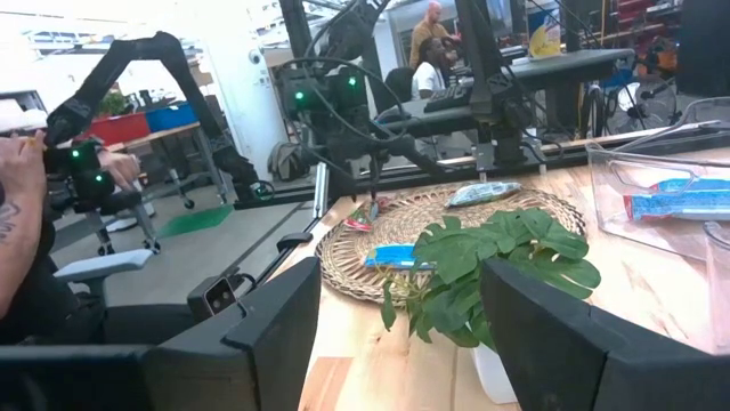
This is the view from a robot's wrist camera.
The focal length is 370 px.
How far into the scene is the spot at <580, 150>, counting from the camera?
about 72.9 centimeters

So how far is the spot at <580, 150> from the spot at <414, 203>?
about 35.2 centimeters

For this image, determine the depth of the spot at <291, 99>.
about 54.2 centimeters

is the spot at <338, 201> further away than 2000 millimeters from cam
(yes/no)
no

